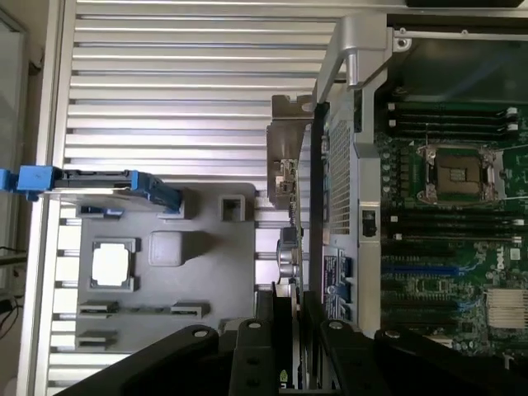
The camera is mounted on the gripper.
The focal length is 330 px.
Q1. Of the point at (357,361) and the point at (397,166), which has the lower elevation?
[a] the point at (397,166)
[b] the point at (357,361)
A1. a

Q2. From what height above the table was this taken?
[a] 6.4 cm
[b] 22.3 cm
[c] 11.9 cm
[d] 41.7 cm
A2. d

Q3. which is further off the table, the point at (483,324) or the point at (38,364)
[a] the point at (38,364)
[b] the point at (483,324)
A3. b

